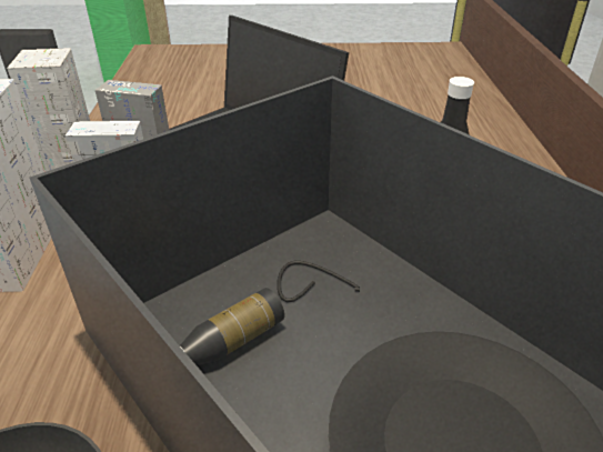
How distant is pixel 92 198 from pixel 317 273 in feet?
1.00

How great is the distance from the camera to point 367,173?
2.442 feet

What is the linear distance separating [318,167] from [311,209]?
0.07 meters

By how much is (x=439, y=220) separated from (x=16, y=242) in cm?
54.3

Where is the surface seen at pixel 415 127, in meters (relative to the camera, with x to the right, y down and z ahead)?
(0.137, -0.118, 0.641)

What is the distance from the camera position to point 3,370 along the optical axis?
2.004 ft

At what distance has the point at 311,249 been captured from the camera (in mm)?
775

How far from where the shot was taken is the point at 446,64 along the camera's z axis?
4.470 ft

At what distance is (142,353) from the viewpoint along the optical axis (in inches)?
17.14

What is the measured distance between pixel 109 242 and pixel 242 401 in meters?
0.23

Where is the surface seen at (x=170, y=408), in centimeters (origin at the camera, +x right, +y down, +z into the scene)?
(-10.7, 14.8, 43.6)

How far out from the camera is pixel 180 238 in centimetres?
67.9

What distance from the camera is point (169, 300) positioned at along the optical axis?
2.277ft

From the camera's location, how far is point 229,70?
1.09 meters

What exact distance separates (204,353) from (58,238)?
0.19 metres

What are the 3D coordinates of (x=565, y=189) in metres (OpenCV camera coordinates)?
(0.258, -0.036, 0.521)

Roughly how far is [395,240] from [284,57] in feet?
1.41

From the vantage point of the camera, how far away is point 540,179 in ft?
1.77
